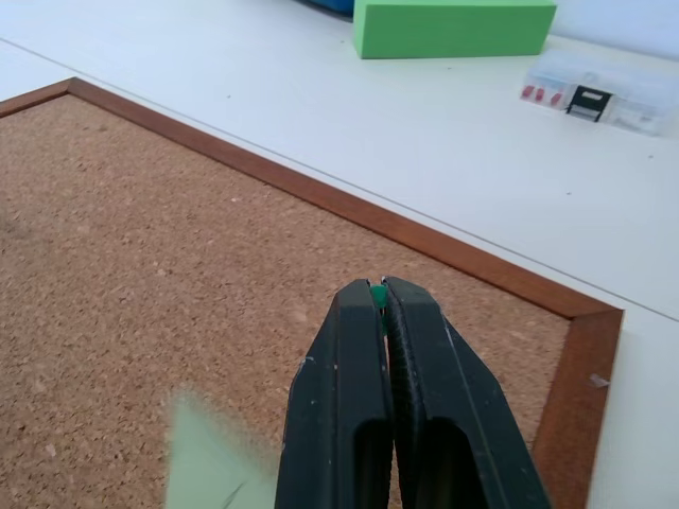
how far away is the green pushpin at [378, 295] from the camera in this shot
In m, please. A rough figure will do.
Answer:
0.09 m
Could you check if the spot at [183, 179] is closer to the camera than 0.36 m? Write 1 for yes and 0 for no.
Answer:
1
